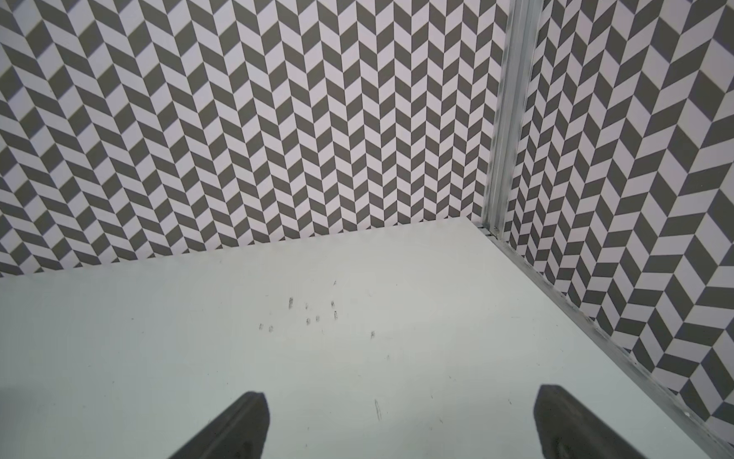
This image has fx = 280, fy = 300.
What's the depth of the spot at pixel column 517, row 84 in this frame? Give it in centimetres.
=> Roughly 43.3 centimetres.
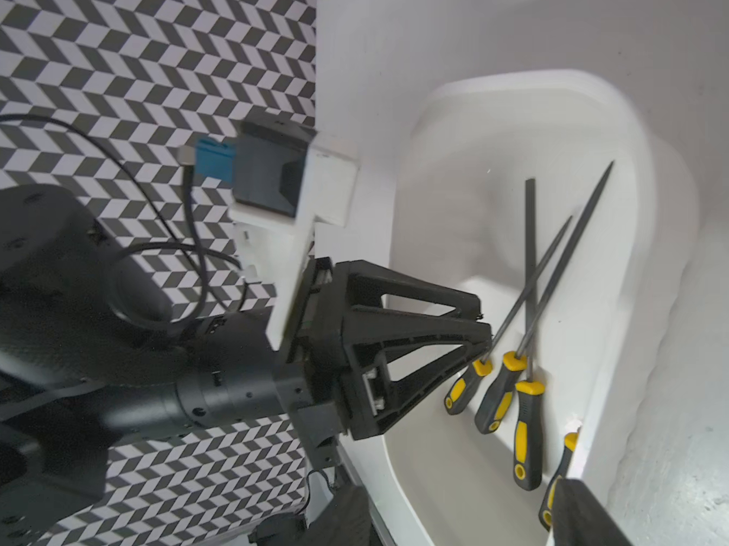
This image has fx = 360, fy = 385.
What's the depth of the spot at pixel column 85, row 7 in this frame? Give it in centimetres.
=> Roughly 48.8 centimetres.
